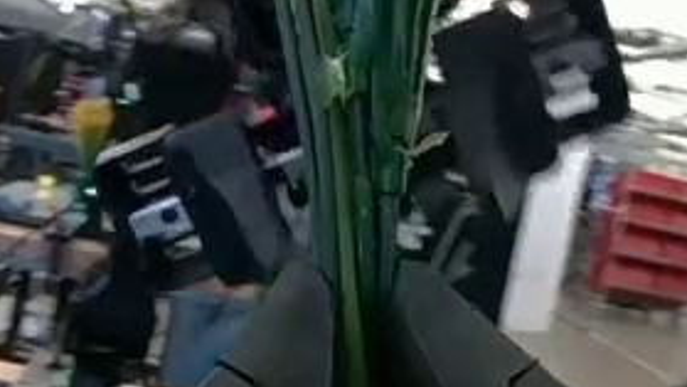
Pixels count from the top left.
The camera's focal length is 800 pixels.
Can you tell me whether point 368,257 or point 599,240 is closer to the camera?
point 368,257
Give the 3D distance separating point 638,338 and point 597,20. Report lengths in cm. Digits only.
535
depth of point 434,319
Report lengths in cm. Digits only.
9
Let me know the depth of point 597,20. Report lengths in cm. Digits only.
26
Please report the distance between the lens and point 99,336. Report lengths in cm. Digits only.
75
